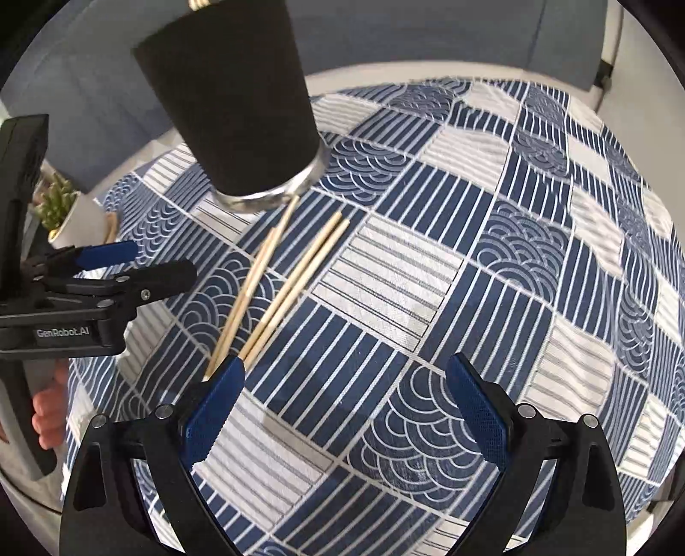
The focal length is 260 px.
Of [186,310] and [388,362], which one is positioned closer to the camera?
[388,362]

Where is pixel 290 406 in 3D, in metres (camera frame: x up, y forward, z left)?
(-0.069, 0.138, 0.029)

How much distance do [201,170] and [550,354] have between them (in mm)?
350

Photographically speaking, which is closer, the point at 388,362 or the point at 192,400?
the point at 192,400

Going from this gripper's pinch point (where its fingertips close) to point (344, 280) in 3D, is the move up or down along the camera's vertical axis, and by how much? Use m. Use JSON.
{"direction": "up", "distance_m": 0.039}

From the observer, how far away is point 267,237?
186mm

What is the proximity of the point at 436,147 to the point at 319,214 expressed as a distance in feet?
0.417

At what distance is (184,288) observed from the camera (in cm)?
12.6

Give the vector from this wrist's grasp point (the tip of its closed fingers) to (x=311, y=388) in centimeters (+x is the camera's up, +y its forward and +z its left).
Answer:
(-2.2, 1.2, 1.8)

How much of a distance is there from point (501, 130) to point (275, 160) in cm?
23.7

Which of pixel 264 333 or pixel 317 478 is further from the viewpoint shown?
pixel 264 333

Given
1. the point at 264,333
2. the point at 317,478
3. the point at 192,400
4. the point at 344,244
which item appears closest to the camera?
the point at 192,400

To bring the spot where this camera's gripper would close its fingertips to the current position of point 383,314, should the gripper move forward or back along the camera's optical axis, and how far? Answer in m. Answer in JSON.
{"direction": "forward", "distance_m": 0.024}

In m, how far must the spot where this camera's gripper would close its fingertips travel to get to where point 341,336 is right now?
0.023

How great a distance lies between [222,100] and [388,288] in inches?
6.06

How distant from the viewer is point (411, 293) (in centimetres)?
15.6

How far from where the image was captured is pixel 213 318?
0.166 meters

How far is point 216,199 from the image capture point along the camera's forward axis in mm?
210

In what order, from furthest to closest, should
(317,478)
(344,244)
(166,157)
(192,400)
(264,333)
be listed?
1. (166,157)
2. (344,244)
3. (264,333)
4. (317,478)
5. (192,400)

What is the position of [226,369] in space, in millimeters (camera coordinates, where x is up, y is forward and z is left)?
(-34, 95, 46)

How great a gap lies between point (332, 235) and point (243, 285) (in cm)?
7.0

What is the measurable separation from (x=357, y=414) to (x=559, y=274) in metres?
0.171

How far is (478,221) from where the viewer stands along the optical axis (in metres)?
0.170

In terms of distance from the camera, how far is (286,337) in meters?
0.155

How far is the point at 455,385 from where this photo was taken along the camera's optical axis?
0.331ft

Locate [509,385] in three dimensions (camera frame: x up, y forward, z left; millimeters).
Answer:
(-60, 125, -99)

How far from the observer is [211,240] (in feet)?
0.636
